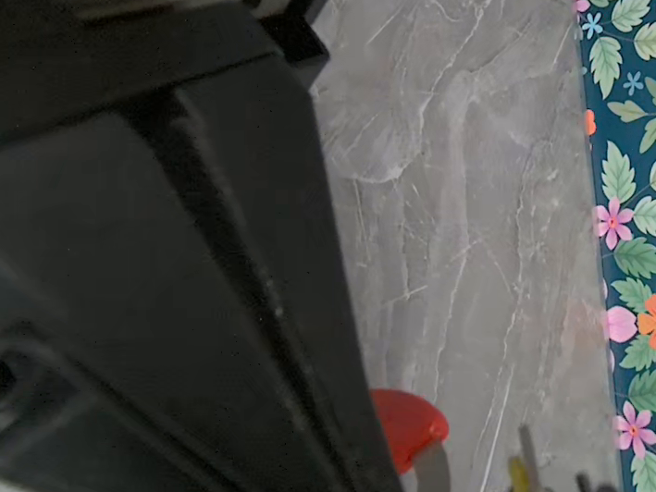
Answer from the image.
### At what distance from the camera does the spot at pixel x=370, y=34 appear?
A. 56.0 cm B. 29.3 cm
A. 56.0 cm

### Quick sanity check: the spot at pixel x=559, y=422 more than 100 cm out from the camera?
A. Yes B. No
B. No

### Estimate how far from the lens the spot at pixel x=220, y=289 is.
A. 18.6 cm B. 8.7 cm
B. 8.7 cm

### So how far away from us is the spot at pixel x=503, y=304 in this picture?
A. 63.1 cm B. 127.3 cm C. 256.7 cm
A. 63.1 cm

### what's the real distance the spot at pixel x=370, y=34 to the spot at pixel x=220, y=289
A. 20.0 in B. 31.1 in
A. 20.0 in

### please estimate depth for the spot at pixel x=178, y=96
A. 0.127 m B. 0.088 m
B. 0.088 m

